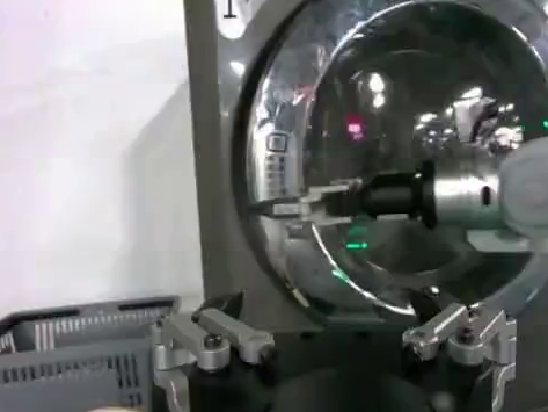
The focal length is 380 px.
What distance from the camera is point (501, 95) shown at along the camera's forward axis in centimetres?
57.4

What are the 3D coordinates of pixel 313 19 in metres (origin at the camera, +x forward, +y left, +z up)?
(0.487, -0.051, 0.238)

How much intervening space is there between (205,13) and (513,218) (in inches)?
17.86

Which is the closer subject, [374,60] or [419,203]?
[419,203]

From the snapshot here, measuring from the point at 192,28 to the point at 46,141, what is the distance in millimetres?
848

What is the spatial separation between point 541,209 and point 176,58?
113.2 centimetres

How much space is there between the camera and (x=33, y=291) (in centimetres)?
119.1

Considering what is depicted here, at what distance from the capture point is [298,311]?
54.2 centimetres

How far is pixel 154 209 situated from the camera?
3.984 feet

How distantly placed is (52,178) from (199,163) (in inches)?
33.04

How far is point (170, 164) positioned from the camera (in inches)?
47.93

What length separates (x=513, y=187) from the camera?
1.056 feet

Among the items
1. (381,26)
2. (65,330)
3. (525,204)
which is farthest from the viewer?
(65,330)

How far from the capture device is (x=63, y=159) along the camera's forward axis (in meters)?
1.19

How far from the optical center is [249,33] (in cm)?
52.0

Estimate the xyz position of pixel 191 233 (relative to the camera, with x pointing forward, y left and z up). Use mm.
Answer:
(1225, 253, -87)

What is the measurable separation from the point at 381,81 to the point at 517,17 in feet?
0.71

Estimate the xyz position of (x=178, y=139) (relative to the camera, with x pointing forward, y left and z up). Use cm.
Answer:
(122.4, 29.1, 20.5)

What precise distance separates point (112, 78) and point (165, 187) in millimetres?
354

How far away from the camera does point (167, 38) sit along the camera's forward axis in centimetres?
119.7

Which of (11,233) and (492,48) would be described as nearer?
(492,48)

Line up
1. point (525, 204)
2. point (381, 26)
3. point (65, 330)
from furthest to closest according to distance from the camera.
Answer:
point (65, 330) → point (381, 26) → point (525, 204)

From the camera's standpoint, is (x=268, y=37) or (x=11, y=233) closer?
(x=268, y=37)
